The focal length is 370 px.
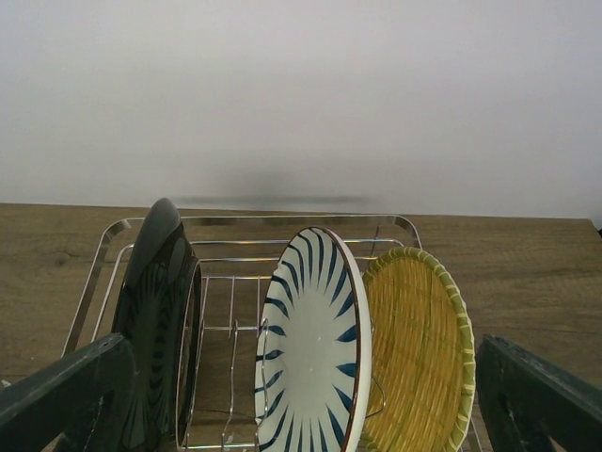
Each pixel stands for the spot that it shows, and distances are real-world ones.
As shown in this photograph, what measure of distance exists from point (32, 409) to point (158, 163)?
1.391 ft

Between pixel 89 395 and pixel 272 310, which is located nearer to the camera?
pixel 89 395

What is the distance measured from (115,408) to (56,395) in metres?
0.023

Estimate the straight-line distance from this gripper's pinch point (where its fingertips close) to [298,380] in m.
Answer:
0.225

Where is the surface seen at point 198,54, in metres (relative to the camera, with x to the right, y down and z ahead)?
(-0.093, -0.160, 0.340)

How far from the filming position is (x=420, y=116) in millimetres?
395

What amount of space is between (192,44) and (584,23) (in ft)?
1.136

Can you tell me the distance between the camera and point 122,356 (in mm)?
90

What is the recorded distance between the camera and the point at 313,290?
0.993 ft

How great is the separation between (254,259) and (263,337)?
0.373ft

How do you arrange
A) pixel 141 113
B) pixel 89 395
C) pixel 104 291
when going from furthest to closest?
pixel 104 291 > pixel 141 113 > pixel 89 395

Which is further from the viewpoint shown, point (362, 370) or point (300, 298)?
point (300, 298)

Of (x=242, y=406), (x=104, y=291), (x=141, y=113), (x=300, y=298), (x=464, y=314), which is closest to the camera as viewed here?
(x=464, y=314)

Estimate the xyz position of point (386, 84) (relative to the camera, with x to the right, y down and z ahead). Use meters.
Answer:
(0.087, -0.141, 0.364)

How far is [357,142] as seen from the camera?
424 mm

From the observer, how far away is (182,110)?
0.390 m

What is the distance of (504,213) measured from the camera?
523 millimetres

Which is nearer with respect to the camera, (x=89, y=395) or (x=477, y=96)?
(x=89, y=395)

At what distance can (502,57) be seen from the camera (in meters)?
0.341

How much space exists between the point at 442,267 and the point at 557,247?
337 mm

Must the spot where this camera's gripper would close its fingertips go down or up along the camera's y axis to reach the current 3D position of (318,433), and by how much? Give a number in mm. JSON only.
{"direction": "down", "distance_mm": 108}

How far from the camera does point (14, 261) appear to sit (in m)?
0.453

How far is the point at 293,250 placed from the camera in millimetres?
348

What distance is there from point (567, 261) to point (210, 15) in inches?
20.44

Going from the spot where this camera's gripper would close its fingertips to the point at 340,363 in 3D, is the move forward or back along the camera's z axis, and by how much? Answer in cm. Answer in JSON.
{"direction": "forward", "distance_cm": 14.7}

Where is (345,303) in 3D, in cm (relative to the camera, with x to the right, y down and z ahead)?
(3.1, 5.3, 24.8)

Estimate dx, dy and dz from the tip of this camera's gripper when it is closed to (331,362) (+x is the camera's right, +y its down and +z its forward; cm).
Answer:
(2.1, 6.0, 16.0)
